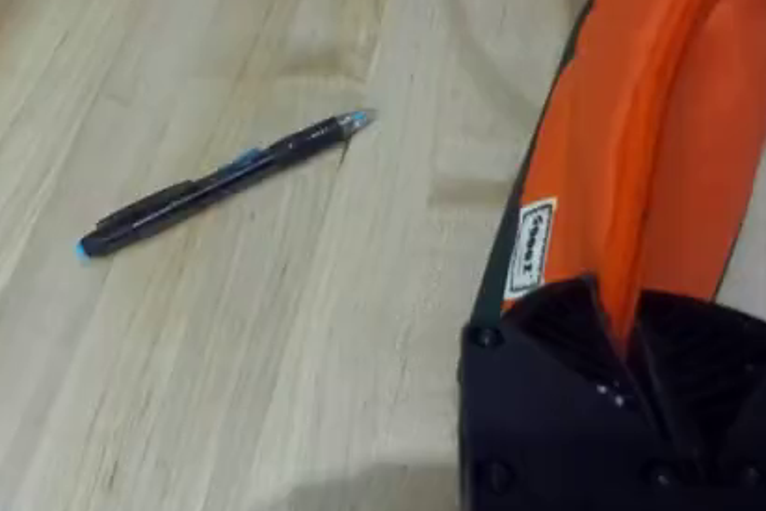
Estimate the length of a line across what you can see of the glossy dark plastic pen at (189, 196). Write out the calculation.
Actual size ≈ 14.7 cm
Edges: (77, 250), (371, 110)
Apparent size = √((371 - 77)² + (250 - 110)²) = 326 px
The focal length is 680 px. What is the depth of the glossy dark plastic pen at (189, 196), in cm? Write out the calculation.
Depth = focal length × actual size / apparent size = 680 × 14.7 / 326 = 30.7 cm
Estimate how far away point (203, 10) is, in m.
0.365
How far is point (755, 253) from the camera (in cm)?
28.3
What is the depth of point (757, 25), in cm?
23.2
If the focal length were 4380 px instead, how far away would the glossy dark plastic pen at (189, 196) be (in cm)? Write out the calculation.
Depth = focal length × actual size / apparent size = 4380 × 14.7 / 326 = 197.5 cm
